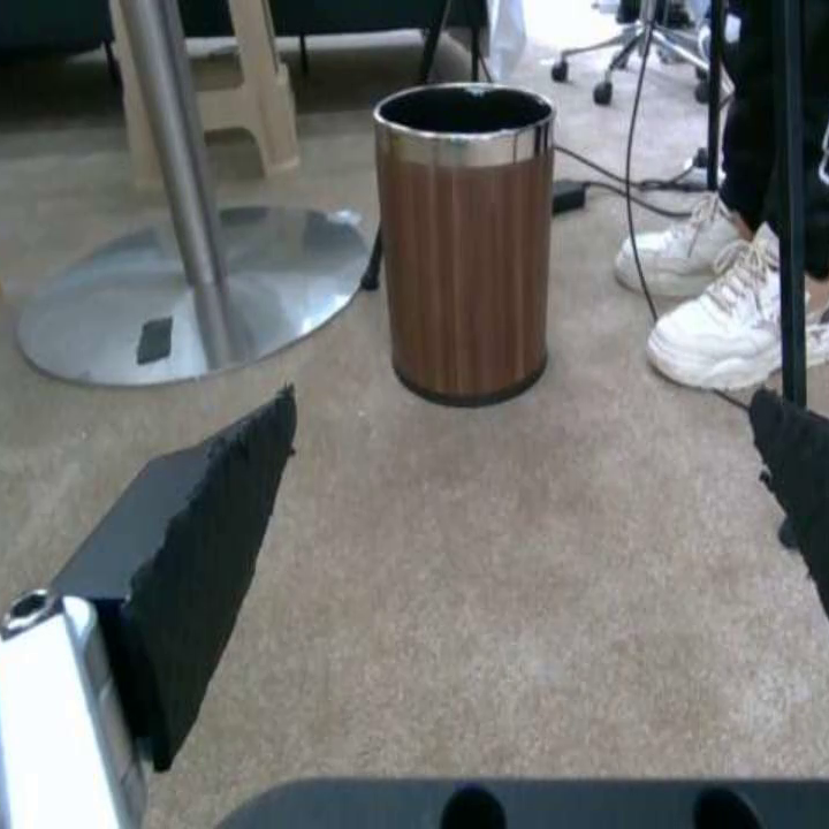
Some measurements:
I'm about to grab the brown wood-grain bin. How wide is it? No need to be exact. 207 mm.
